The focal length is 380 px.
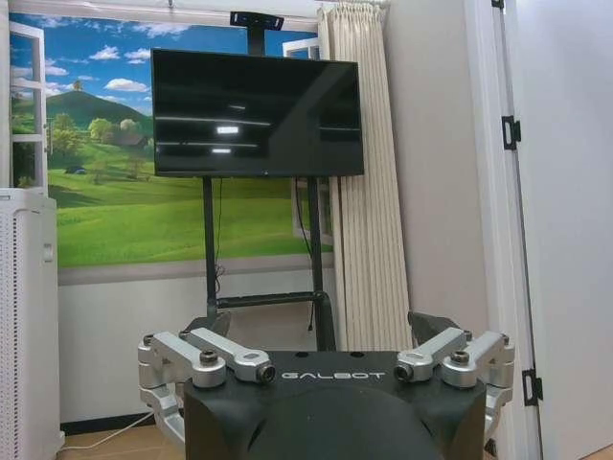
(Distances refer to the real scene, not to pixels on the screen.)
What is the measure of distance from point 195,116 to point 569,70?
1.491 meters

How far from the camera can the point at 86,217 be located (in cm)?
174.2

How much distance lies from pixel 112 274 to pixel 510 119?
1816 millimetres

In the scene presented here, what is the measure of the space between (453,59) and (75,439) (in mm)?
2294

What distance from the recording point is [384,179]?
190.9 centimetres

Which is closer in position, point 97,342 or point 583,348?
point 583,348

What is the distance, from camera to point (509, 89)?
1.360m

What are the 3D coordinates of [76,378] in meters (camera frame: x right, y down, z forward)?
(-1.050, 0.673, 1.720)

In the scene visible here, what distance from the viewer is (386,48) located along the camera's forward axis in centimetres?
199.2

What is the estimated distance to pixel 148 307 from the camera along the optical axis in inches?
70.55

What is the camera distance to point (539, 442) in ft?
4.343

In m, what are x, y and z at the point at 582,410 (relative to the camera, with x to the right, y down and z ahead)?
(1.019, 0.643, 1.343)

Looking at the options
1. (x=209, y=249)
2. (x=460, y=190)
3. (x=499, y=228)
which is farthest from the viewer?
(x=209, y=249)

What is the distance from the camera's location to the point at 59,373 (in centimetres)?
170.0

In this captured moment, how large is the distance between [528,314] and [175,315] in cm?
151.1

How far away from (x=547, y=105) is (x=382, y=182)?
0.764 metres

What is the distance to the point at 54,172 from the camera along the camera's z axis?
1.717 meters

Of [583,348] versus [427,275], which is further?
[427,275]

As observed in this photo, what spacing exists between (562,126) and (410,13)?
0.886 metres

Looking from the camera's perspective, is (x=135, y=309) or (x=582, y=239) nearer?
(x=582, y=239)

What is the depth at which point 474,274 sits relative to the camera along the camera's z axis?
57.70 inches

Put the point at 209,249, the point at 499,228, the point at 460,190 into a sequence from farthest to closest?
1. the point at 209,249
2. the point at 460,190
3. the point at 499,228

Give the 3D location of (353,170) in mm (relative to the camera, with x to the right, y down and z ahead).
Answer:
(248, -303, 1789)
